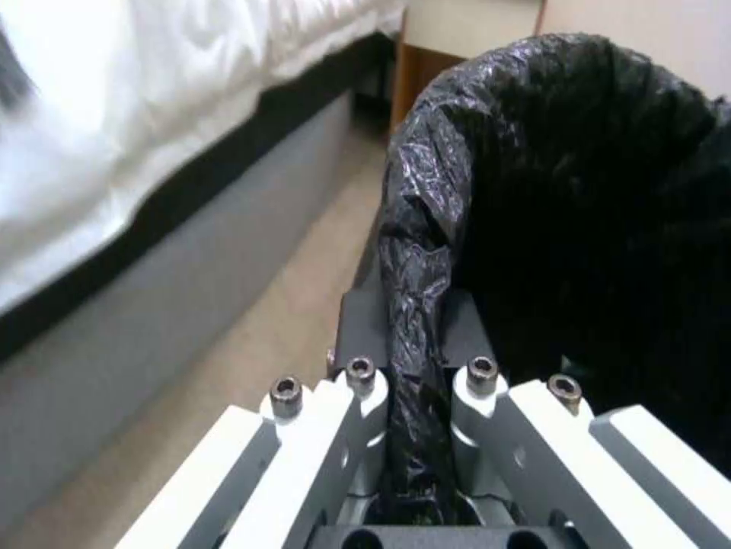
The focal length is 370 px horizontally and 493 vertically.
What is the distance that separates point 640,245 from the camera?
0.195m

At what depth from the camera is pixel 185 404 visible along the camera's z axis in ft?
1.919

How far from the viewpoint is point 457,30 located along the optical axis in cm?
110.7

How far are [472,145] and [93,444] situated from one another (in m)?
0.588

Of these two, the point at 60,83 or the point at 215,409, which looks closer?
the point at 60,83

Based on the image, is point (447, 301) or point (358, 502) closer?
point (358, 502)

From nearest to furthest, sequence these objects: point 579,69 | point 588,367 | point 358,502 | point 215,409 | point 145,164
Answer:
point 358,502 < point 579,69 < point 588,367 < point 145,164 < point 215,409

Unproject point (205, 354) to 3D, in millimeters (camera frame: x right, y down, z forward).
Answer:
(-284, 100, 653)

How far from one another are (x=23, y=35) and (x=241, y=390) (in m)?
0.444

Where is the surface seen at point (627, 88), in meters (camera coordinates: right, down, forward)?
(0.111, -0.061, 0.159)

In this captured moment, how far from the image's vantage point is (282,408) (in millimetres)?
87

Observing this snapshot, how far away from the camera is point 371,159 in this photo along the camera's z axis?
1281 millimetres

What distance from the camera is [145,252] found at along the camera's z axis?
48.9 cm

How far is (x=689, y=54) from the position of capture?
119.2 cm

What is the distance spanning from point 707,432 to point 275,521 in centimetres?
23.7

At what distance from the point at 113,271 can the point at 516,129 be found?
1.570 ft

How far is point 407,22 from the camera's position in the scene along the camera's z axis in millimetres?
1143

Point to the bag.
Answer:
[579, 190]
